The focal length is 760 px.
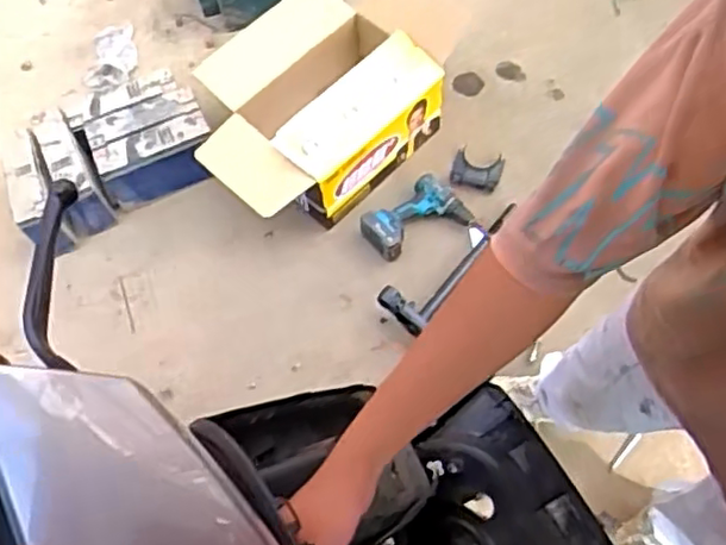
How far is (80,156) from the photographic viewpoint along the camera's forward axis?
1828 mm

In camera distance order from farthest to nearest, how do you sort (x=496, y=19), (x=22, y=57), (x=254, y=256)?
(x=22, y=57)
(x=496, y=19)
(x=254, y=256)

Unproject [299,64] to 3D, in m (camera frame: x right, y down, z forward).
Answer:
(-0.149, -0.487, 1.776)

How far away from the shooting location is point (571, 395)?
1.098 meters

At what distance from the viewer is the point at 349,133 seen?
164.0cm

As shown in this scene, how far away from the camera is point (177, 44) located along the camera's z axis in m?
2.176

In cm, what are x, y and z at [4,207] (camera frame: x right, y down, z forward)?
(-88.7, -16.0, 187.2)

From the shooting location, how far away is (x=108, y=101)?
1.882 m

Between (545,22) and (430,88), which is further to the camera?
(545,22)

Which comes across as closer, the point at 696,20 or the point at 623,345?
the point at 696,20

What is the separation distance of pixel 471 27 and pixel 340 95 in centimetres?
58.0

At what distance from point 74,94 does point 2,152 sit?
0.311m

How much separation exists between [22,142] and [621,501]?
63.48 inches

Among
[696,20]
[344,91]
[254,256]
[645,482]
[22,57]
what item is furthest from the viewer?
[22,57]

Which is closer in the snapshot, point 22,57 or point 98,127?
point 98,127

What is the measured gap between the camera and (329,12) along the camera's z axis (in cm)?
184.6

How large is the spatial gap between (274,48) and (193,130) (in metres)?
0.298

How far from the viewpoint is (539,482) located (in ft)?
2.924

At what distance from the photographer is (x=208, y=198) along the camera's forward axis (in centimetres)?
186.4

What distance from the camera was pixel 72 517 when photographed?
1.366 ft

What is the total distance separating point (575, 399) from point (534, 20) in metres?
1.312

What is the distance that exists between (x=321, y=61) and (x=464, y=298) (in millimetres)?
1325

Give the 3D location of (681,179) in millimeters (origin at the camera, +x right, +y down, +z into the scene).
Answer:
(205, -60, 487)
